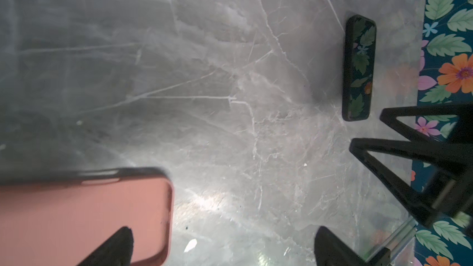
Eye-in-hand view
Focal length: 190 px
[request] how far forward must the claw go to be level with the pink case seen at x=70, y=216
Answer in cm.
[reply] 3.0 centimeters.
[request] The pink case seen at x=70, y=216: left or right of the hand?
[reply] Left.
